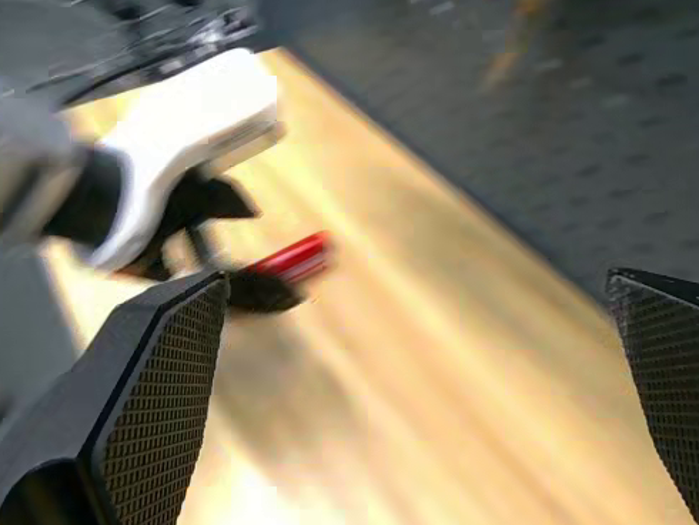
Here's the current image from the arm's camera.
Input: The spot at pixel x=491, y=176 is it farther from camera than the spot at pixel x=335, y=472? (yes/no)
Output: yes
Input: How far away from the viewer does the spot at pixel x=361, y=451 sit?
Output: 30.6 cm
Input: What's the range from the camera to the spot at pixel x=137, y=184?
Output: 24.1 cm
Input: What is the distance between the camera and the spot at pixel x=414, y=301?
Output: 37.2 cm
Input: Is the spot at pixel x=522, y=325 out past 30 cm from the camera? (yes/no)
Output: yes
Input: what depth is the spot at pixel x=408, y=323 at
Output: 36.1 cm
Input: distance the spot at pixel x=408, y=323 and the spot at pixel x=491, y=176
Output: 12.0 cm
